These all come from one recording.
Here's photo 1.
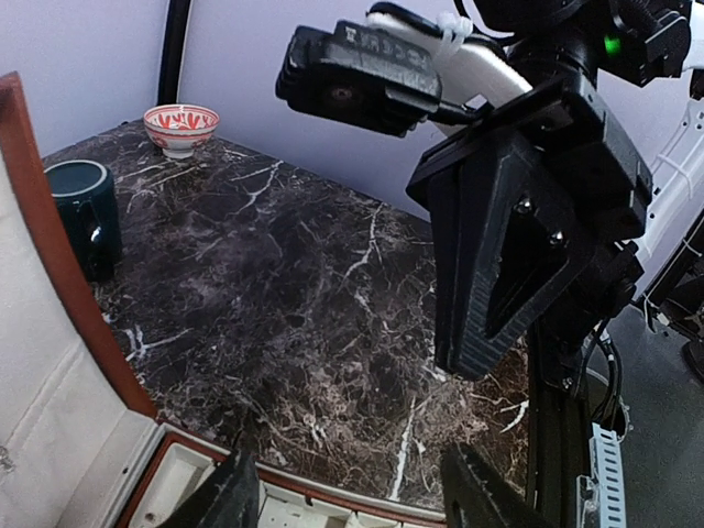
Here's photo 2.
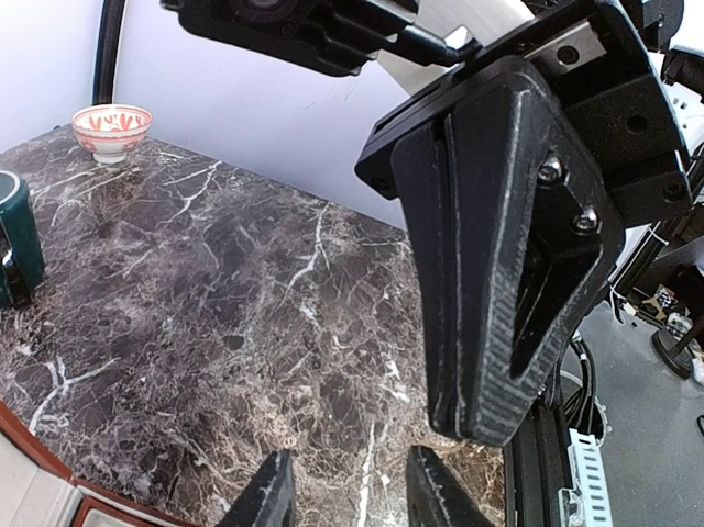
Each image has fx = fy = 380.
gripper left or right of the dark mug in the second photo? right
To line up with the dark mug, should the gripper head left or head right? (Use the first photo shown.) left
